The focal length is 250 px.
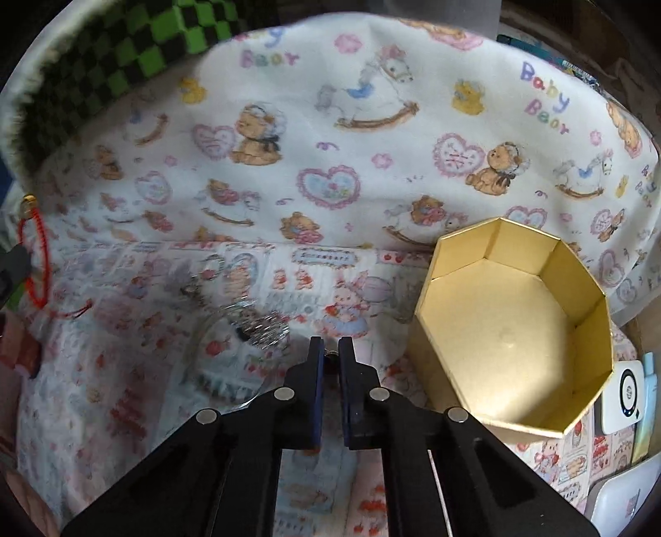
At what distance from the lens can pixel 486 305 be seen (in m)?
0.14

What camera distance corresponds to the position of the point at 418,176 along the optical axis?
126mm

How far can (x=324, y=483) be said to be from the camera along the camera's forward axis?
0.313 ft

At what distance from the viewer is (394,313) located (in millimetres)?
148

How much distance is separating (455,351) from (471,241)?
0.07 m

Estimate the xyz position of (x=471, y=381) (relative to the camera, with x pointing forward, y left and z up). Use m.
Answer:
(0.115, -0.077, -0.057)

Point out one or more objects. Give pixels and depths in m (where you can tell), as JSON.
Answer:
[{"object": "small dark ring", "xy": [329, 355]}, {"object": "empty gold octagonal box", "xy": [512, 326], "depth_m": 0.128}, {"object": "green checkered fabric", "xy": [123, 54]}]

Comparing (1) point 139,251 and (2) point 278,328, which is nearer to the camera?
(2) point 278,328

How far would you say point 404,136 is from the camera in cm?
10.8

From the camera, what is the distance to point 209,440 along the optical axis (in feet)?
0.18

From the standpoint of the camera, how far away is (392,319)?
0.15 metres

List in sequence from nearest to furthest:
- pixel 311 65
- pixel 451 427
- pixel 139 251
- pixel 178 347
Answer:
1. pixel 451 427
2. pixel 311 65
3. pixel 178 347
4. pixel 139 251

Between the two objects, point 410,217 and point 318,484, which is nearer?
point 318,484

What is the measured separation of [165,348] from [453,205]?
210mm

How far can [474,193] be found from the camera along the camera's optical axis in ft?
0.41

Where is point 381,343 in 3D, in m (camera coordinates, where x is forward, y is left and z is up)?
(0.139, -0.029, -0.037)

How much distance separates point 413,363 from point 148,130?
0.689 ft

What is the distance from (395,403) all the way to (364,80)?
12.8 cm
